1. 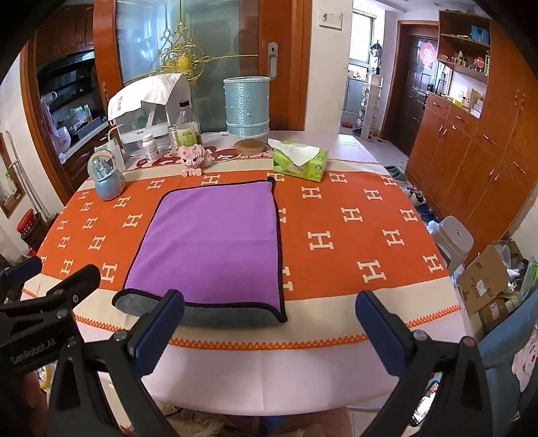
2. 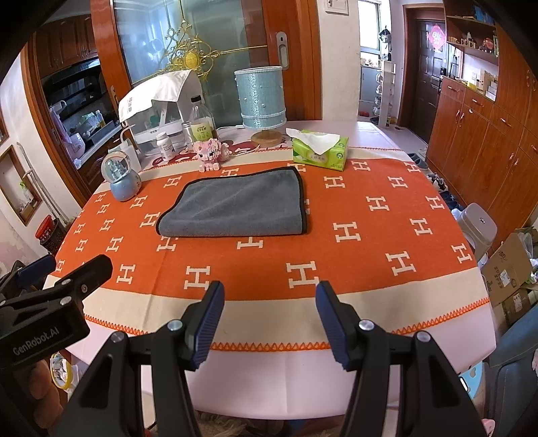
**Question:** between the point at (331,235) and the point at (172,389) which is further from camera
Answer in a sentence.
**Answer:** Of the two, the point at (331,235) and the point at (172,389), the farther is the point at (331,235).

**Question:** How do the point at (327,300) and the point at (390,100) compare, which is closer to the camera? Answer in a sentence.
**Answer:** Between the point at (327,300) and the point at (390,100), the lens is nearest to the point at (327,300).

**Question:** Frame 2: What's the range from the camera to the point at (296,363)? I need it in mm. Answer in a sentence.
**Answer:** The picture puts the point at (296,363) at a depth of 226 millimeters.

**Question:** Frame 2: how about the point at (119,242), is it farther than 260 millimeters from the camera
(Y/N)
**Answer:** Y

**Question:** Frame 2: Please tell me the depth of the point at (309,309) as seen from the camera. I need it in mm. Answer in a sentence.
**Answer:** Looking through the camera, the point at (309,309) is about 274 millimeters away.

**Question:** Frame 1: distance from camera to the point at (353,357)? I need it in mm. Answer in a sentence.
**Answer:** Seen from the camera, the point at (353,357) lies at a depth of 242 millimeters.

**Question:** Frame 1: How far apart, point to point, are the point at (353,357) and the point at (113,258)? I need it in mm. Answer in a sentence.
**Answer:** Between the point at (353,357) and the point at (113,258), the distance is 490 millimeters.

